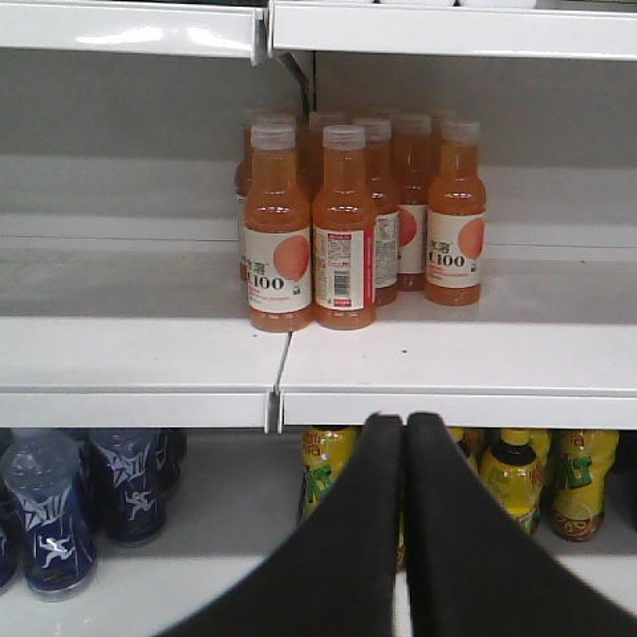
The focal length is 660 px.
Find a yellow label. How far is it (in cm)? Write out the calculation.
Pixel: (584, 451)
Edge pixels: (555, 482), (604, 486)
Size in pixels = √((604 − 555)² + (486 − 482)²) = 49 px
Physical size ≈ 5.7 cm
Distance from the camera = focal length × physical size / size in pixels = 660 × 5.7 / 49 = 76.8 cm
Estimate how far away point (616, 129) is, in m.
0.82
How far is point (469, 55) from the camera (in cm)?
44.7
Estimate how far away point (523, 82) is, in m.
0.80
